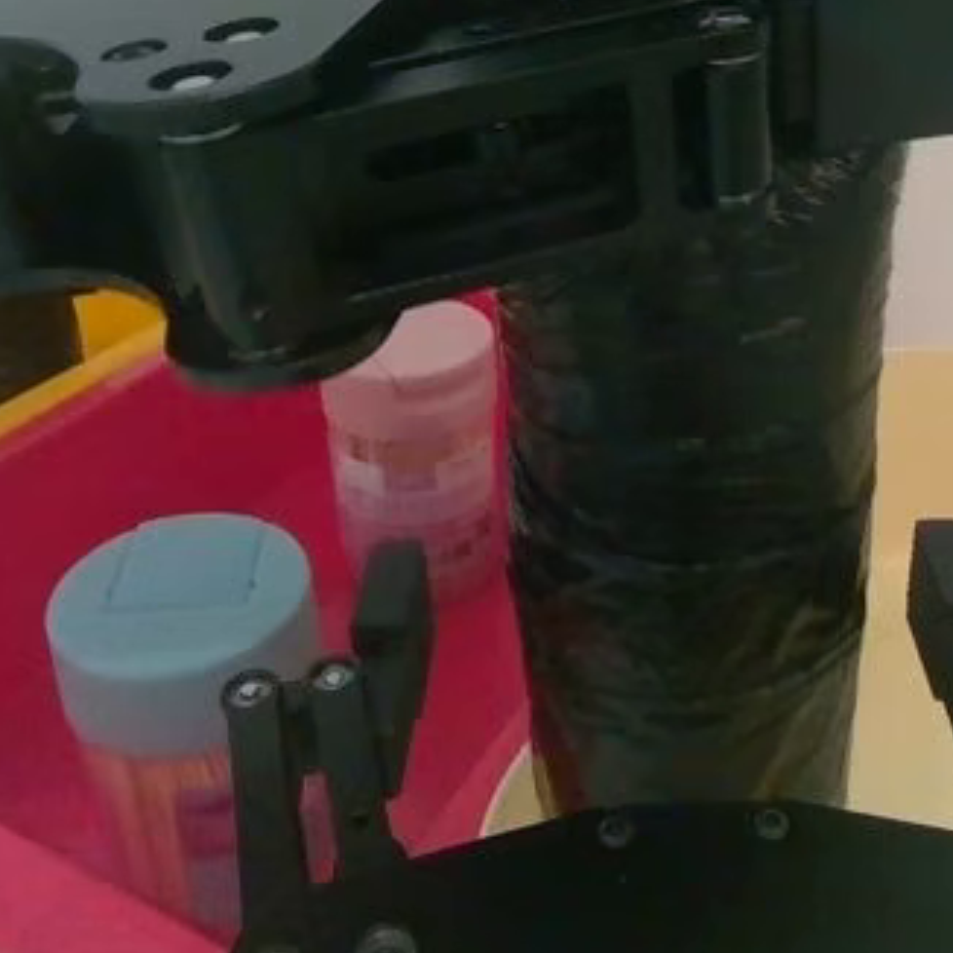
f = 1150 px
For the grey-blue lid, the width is 47mm.
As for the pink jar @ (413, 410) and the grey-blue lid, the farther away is the pink jar.
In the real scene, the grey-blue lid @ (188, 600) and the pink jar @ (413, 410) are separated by 96mm, point to point.
